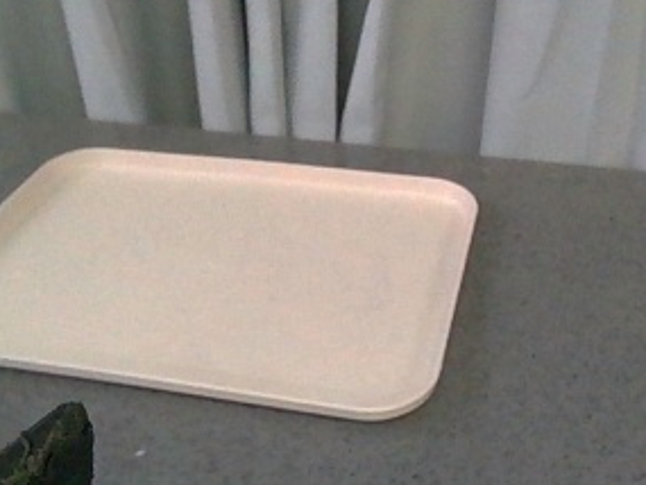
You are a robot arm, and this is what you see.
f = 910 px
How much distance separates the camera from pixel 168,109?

Looks like 75.3cm.

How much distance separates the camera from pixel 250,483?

Looks like 41.6cm.

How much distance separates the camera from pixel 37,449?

Looks like 9.0cm.

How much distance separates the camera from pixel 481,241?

Looks like 57.5cm.

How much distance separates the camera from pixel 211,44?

Looks like 67.4cm.

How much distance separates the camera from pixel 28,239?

Looks like 59.7cm.

